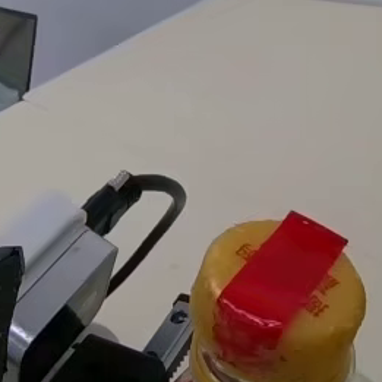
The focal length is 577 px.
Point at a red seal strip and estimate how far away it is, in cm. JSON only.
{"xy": [283, 269], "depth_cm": 8.9}
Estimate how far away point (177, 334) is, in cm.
20.7
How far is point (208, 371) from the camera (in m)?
0.10
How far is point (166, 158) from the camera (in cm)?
55.6
